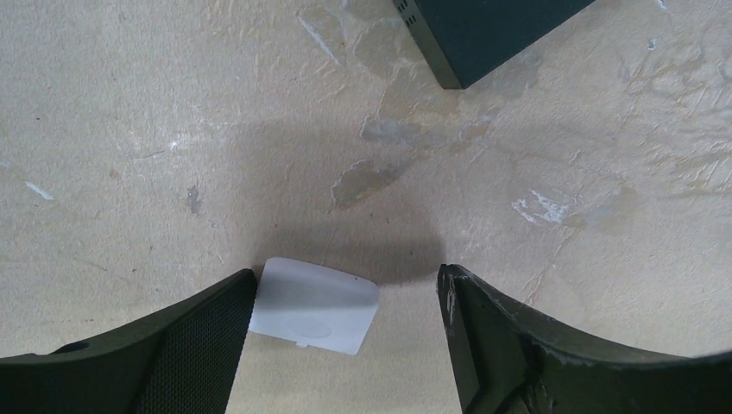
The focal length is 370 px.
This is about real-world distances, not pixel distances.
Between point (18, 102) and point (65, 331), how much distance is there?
91 millimetres

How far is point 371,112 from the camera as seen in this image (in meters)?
0.135

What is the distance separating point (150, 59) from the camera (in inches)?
4.83

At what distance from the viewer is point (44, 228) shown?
13.7 centimetres

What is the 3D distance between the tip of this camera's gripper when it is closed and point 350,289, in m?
0.011

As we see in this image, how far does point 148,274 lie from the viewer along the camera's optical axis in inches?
5.76

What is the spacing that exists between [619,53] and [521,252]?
3.32 inches

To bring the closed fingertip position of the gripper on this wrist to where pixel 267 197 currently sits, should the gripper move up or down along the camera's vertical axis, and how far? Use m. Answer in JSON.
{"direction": "up", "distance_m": 0.029}

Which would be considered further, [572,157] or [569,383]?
[572,157]

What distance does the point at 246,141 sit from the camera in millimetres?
134

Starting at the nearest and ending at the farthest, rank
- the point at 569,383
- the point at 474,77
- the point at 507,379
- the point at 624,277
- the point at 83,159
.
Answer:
the point at 569,383 → the point at 507,379 → the point at 474,77 → the point at 83,159 → the point at 624,277

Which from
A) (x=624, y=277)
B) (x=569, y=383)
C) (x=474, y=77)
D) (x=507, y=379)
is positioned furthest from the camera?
(x=624, y=277)

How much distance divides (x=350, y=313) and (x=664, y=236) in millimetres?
143

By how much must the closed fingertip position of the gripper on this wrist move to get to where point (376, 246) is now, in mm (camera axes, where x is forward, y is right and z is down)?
(4, 10, -10)

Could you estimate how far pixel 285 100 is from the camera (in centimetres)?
13.1

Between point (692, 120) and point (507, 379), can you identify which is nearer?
point (507, 379)

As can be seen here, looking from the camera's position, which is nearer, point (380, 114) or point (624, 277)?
point (380, 114)

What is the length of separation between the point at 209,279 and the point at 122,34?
0.092m

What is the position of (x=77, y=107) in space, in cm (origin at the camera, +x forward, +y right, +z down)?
(12.5, -10.1, -3.5)

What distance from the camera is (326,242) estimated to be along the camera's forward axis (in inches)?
5.88

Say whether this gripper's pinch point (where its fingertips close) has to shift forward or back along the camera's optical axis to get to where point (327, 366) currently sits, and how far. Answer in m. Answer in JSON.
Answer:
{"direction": "forward", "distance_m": 0.020}

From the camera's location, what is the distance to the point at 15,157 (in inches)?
5.05

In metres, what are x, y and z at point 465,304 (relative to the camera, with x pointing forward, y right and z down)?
(0.119, 0.030, 0.030)

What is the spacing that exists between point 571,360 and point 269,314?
122 mm

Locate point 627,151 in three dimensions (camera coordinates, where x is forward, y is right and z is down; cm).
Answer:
(14.9, 10.4, -2.4)

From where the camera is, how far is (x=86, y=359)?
0.061m

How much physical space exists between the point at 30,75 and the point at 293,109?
0.280 feet
